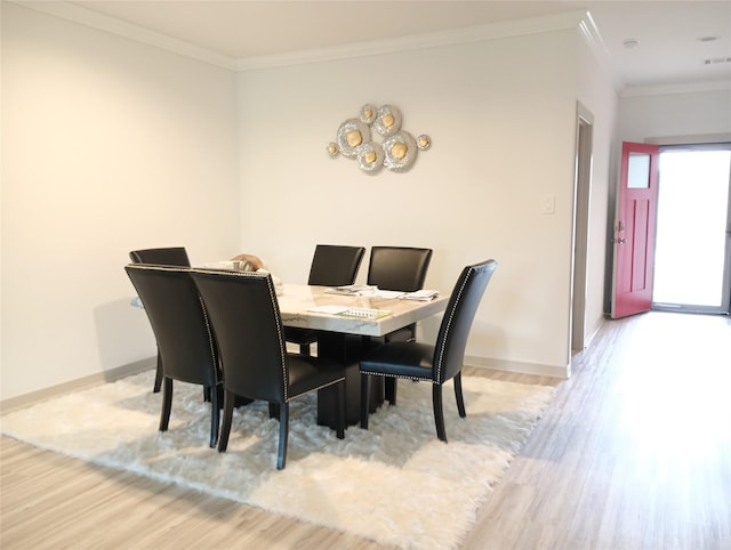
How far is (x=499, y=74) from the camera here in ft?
13.6

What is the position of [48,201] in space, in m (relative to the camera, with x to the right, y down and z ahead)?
(-2.04, -0.47, 3.67)

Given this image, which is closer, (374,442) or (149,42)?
(374,442)

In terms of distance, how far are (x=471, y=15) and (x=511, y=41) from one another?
1.25ft

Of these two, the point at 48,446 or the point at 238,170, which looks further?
the point at 238,170

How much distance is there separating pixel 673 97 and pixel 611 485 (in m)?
5.33

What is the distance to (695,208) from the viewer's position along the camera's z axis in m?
6.98

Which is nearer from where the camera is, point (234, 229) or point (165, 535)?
point (165, 535)

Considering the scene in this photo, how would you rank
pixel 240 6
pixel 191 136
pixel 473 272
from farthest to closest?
pixel 191 136, pixel 240 6, pixel 473 272

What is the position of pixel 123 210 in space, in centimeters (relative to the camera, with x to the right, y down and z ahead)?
(-177, -47, 419)

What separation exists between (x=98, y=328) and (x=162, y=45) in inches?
87.2

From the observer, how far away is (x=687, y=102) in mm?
6289

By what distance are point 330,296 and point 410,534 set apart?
1594 mm

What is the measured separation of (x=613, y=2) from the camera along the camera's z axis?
3.63 m

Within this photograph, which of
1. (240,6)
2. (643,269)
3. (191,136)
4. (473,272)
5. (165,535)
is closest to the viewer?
(165,535)

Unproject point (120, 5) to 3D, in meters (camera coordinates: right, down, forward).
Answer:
(-1.60, -1.77, 3.74)

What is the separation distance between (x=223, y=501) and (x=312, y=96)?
11.8 feet

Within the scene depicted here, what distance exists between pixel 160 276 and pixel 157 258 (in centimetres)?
120

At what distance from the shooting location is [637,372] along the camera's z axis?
428 cm

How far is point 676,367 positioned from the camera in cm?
443

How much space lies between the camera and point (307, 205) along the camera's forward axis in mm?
5098

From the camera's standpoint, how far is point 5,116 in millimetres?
3402

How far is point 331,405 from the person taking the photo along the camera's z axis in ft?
10.1
